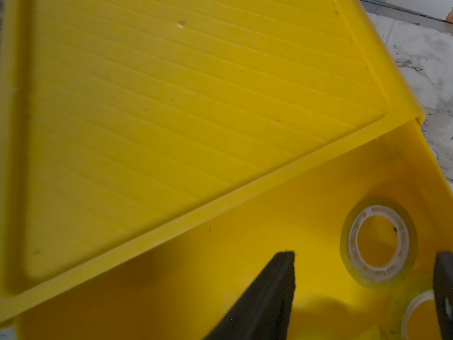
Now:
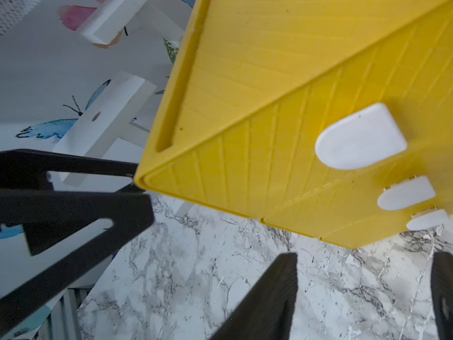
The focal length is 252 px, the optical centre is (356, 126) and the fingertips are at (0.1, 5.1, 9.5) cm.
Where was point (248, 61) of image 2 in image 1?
[128, 161]
